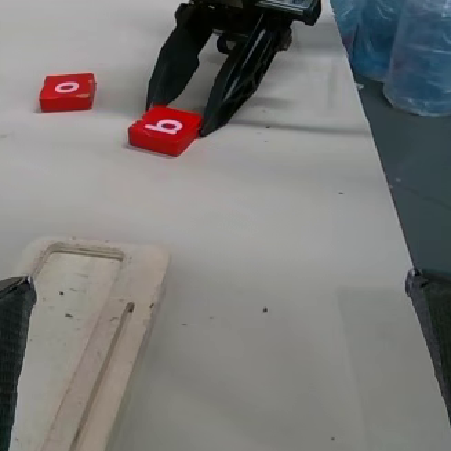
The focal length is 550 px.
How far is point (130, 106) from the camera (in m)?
0.326
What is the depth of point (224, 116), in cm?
29.9
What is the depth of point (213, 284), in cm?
21.4
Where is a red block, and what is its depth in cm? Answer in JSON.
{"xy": [166, 130], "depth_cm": 28.3}
